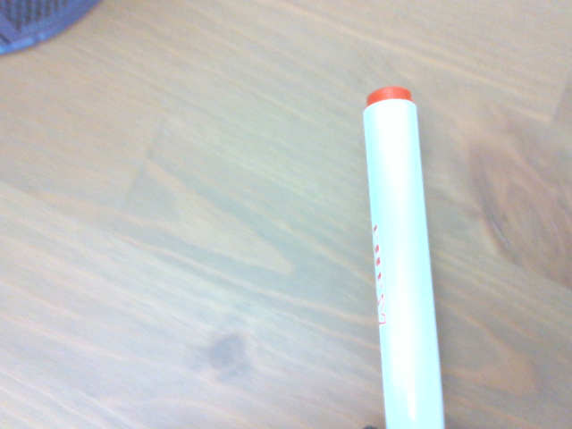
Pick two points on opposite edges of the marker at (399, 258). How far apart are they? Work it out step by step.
Physical span ≈ 1.6 cm
Endpoints: (374, 260), (429, 256)
Span in pixels = √((429 − 374)² + (260 − 256)²) = 55 px
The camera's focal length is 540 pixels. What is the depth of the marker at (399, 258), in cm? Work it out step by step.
Depth = focal length × physical span ÷ span in pixels = 540 × 1.6 ÷ 55 = 15.7 cm
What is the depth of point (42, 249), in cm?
17.7
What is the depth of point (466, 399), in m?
0.17
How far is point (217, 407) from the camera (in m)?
0.17
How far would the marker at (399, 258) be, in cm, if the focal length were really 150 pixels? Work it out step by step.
Depth = focal length × physical span ÷ span in pixels = 150 × 1.6 ÷ 55 = 4.4 cm
